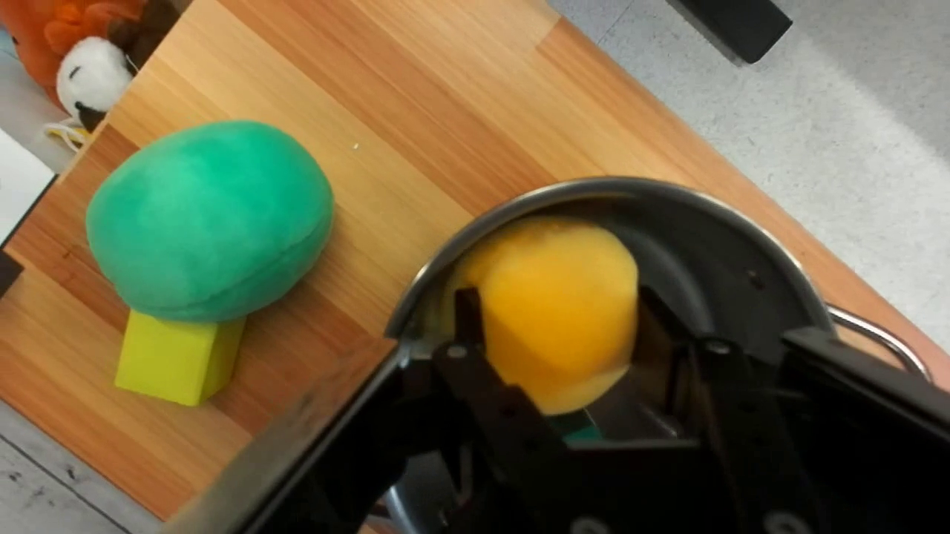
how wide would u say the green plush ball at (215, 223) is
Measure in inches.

2.7

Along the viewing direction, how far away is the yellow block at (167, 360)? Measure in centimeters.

18.1

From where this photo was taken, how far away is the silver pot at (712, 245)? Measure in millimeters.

186

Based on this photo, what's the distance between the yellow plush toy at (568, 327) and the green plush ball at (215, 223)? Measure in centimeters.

10.2

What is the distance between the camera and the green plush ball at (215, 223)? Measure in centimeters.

14.9

